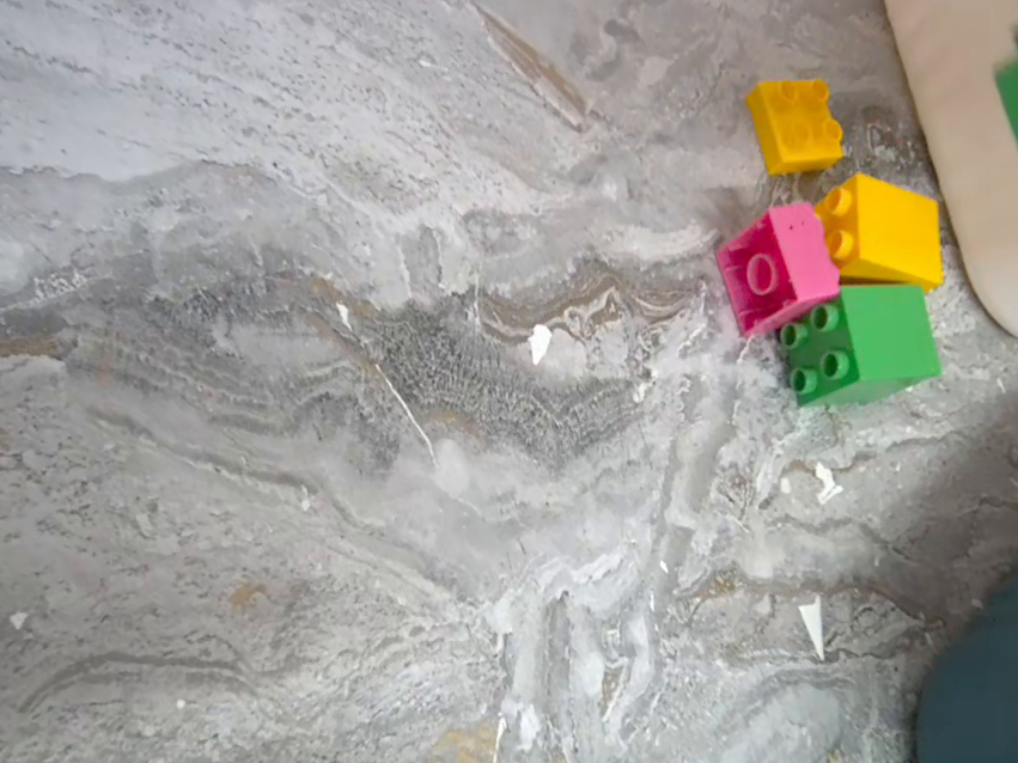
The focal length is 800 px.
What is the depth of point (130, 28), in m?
0.229
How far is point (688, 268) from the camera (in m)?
0.289
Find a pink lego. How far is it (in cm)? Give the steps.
Location: (780, 276)
Endpoints: (726, 284), (826, 249)
Apparent size = sqrt((826 - 726)^2 + (284 - 249)^2) = 106 px
Real size: about 3.6 cm
Distance from the camera = focal length * real size / apparent size = 800 * 3.6 / 106 = 27.2 cm
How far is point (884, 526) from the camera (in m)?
0.302
